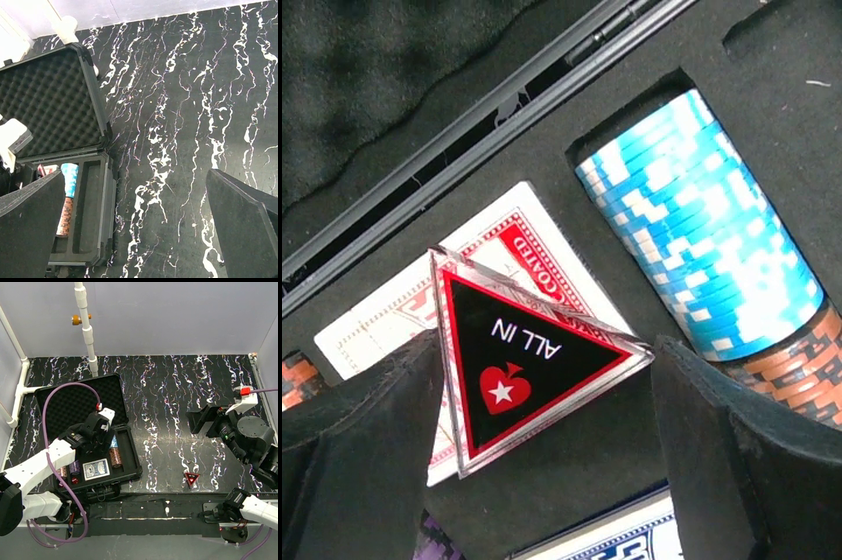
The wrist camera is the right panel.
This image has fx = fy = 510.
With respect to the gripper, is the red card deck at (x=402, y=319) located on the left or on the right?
Left
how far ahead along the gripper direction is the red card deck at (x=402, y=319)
1.1 centimetres
